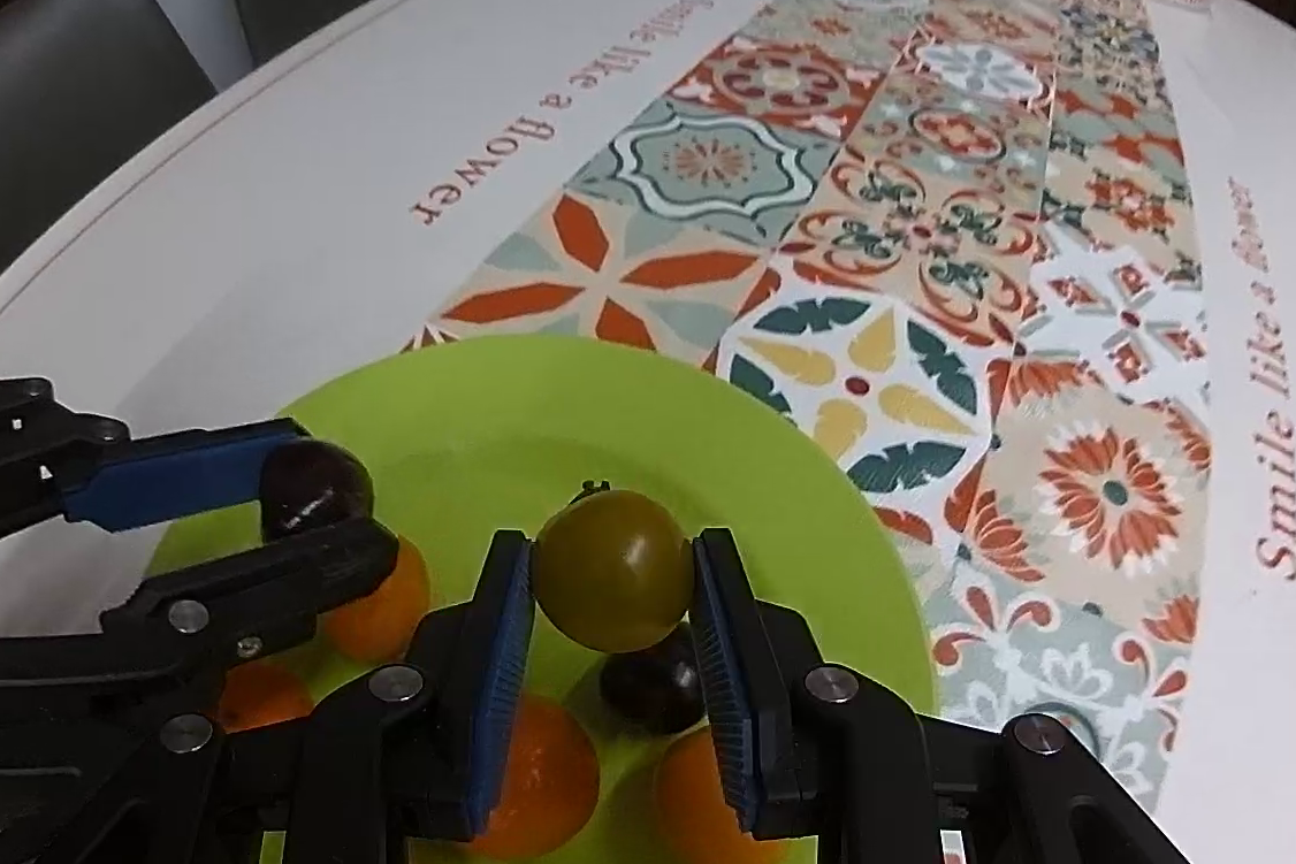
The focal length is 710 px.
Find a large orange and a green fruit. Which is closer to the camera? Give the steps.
Large orange: pixel (373, 628), depth ≈ 15.7 cm
Green fruit: pixel (610, 565), depth ≈ 10.9 cm
Depths: 10.9 < 15.7
Closer: green fruit
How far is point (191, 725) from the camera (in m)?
0.064
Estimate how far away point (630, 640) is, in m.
0.112
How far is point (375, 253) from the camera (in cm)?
28.6
